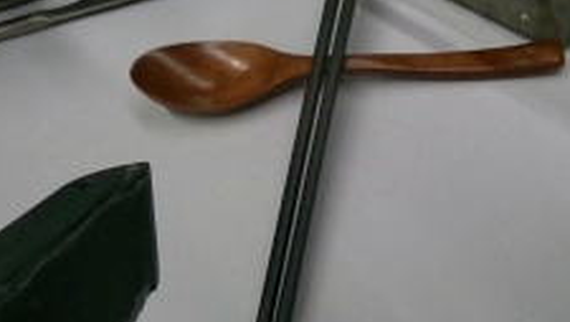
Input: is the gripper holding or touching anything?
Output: Nothing that I can see in this view.
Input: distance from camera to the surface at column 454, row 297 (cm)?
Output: 16 cm
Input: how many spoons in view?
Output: Just one
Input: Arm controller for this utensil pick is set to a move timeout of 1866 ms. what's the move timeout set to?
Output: The move timeout is 1866 ms.
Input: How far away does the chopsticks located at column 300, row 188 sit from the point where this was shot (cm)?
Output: 20 cm
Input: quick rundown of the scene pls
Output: A brown wooden spoon lies on a pale surface with a pair of dark, thin sticks crossing over its handle. A dark, angular shape comes in at the lower left, and parts of other items show at the top corners.
